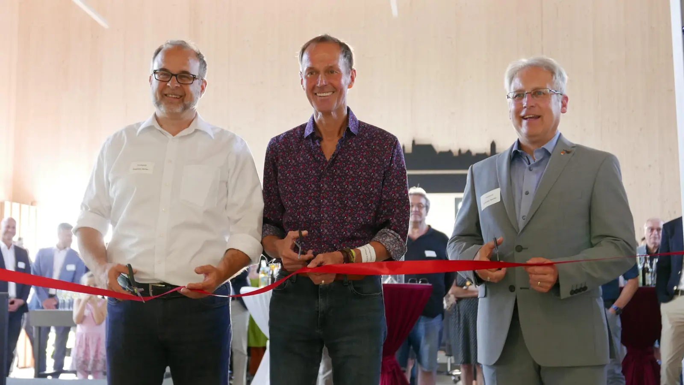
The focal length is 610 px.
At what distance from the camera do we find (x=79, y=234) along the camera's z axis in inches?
83.7

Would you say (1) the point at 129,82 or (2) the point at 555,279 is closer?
(2) the point at 555,279

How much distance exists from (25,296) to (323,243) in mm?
6349

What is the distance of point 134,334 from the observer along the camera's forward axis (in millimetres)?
1965

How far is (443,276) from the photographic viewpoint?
17.7 feet

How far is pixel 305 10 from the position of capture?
10.8m

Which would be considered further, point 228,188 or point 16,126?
point 16,126

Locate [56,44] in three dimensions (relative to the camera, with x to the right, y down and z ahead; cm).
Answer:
(-531, -275, 1131)

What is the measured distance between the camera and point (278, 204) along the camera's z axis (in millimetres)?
2156

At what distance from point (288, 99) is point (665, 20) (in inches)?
246

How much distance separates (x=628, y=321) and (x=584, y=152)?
12.5 ft

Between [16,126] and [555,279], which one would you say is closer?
[555,279]

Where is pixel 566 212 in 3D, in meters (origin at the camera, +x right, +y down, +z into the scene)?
(0.73, 0.06, 1.98)

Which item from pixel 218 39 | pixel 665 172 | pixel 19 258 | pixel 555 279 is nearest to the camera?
pixel 555 279

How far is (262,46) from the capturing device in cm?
1082

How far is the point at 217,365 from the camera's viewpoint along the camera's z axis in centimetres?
200

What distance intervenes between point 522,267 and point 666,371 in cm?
371

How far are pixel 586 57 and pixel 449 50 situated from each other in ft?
7.15

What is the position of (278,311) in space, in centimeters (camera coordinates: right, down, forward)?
(-21, 39, 199)

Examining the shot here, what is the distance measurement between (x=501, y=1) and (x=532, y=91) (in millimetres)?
8813

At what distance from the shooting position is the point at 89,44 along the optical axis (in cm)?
1121

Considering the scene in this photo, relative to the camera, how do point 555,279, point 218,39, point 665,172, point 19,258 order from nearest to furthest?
point 555,279 → point 19,258 → point 665,172 → point 218,39

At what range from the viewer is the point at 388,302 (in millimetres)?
4223
